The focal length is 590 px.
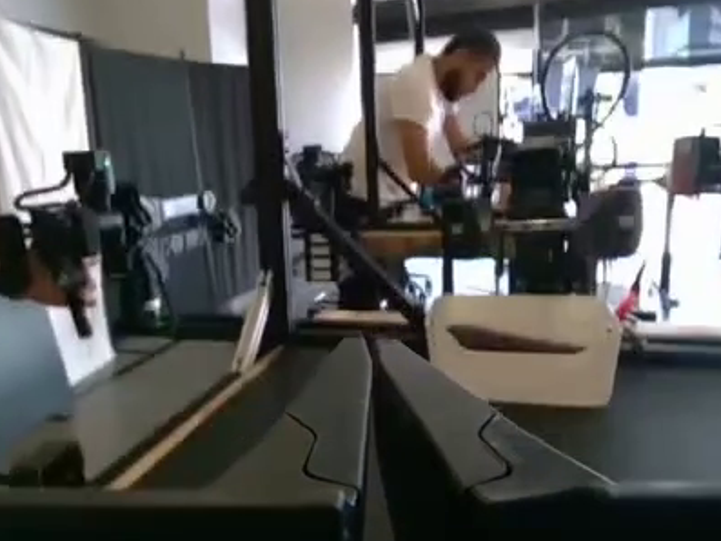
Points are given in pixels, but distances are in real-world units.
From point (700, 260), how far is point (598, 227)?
10.578 feet

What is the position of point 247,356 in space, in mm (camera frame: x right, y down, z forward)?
(-149, 114, 770)

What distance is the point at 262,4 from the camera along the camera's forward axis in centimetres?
80.0

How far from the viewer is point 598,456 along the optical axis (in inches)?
19.60

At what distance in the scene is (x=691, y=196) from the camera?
10.900 ft

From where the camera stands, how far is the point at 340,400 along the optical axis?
0.079 metres

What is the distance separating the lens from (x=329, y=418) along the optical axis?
0.241 ft

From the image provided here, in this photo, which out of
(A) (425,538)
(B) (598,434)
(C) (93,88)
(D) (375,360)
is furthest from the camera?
(C) (93,88)

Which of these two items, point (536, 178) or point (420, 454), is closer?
point (420, 454)

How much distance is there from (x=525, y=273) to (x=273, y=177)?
362 millimetres

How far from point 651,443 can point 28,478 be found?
0.508m

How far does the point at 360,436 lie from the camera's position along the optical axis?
0.227 feet

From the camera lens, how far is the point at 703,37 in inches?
134.78

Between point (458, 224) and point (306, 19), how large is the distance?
2.503 m

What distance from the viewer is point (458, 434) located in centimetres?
7.0

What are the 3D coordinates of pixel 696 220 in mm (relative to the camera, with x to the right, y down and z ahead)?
(1839, -273, 3333)

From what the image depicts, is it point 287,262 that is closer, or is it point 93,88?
point 287,262

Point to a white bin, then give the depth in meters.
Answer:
(523, 347), 0.664 meters
